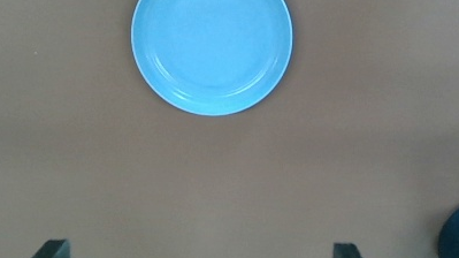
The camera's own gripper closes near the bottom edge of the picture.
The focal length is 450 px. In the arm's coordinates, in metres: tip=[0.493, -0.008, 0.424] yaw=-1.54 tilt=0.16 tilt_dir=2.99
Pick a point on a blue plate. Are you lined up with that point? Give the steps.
Blue plate: at (213, 37)
Going straight down, the gripper lands at: (232, 49)
Error right in the image ≈ -0.025 m
Error up in the image ≈ 0.015 m
Image right, in the arm's axes = (cos(yaw), sin(yaw)) = (cos(-1.54), sin(-1.54)) = (0.031, -1.000)
Image up, in the arm's axes = (-sin(yaw), cos(yaw)) = (1.000, 0.031)
Move = error right × image right + error up × image up = -0.025 × (0.031, -1.000) + 0.015 × (1.000, 0.031) = (0.014, 0.025) m
Goal = tip + move = (0.493, -0.008) + (0.014, 0.025) = (0.507, 0.017) m
Distance to move = √(0.014² + 0.025²) = 0.029 m
Lined up (within 0.02 m)? 0.029 ≥ 0.02, so no
